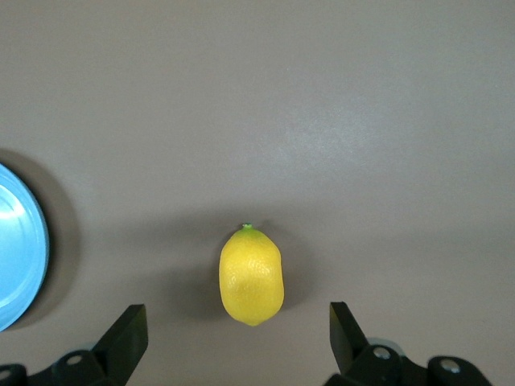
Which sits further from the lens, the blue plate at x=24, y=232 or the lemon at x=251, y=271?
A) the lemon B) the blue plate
B)
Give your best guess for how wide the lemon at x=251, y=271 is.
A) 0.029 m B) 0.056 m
B)
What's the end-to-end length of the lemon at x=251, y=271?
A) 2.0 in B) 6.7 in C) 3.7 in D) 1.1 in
C)
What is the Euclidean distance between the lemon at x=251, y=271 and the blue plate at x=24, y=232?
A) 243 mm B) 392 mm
A)
